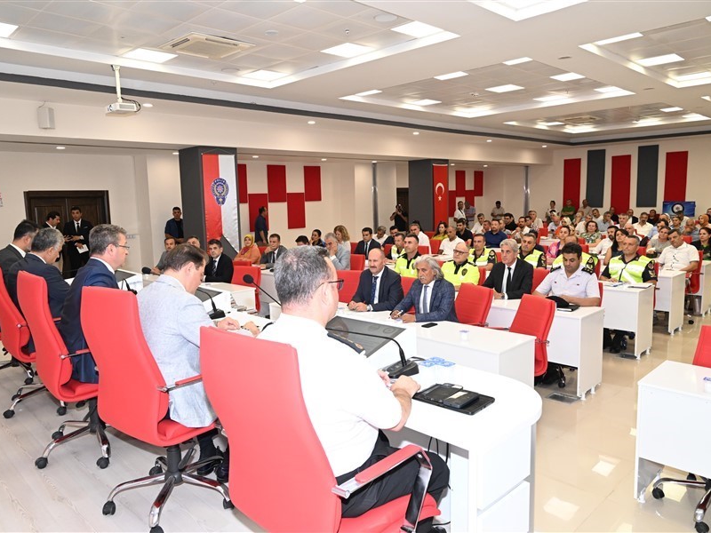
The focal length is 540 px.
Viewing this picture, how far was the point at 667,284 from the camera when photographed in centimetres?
670

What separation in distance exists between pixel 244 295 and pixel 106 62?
11.2ft

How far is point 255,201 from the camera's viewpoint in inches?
571

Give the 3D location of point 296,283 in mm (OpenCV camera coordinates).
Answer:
(-210, 61, 1899)

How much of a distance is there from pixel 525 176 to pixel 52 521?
759 inches

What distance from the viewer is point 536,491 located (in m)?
3.19

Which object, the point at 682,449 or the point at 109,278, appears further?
the point at 109,278

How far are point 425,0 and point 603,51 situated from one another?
3.29m

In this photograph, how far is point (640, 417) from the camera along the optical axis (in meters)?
3.00

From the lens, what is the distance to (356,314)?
15.0 feet

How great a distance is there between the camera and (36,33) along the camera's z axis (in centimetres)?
536

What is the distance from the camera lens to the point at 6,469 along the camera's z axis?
11.7 feet

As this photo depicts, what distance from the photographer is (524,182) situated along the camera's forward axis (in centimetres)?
1988

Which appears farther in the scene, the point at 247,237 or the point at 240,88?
the point at 247,237

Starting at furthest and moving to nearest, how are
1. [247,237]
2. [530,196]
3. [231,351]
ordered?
[530,196] → [247,237] → [231,351]

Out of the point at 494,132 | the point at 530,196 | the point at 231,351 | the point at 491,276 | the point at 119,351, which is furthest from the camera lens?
the point at 530,196

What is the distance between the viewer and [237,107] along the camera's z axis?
8.21 meters

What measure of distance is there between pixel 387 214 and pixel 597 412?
1320cm

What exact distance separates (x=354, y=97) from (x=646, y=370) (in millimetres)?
5834

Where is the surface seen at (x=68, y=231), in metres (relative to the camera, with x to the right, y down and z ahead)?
(-5.66, -0.69, 10.51)

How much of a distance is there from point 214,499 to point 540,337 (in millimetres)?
2632

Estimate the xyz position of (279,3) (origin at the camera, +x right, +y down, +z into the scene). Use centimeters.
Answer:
(-68, -235, 478)

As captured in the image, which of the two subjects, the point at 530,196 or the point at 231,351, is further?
the point at 530,196
